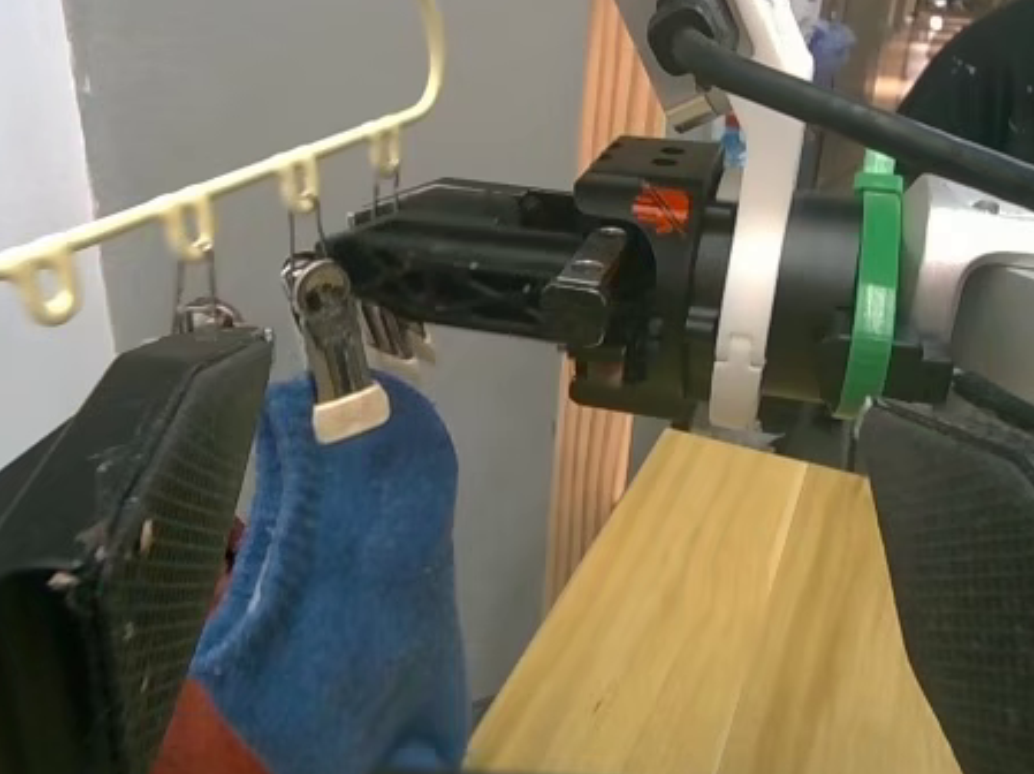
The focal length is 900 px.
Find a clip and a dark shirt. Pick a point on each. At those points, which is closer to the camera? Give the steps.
Clip: pixel (353, 406), depth ≈ 20.4 cm
Dark shirt: pixel (1023, 84), depth ≈ 89.4 cm
Comparison: 20.4 < 89.4
Closer: clip
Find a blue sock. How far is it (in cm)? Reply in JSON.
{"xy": [316, 560], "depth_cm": 20.6}
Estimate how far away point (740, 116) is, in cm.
18.3
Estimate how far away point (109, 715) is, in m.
0.066
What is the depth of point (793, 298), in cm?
18.5
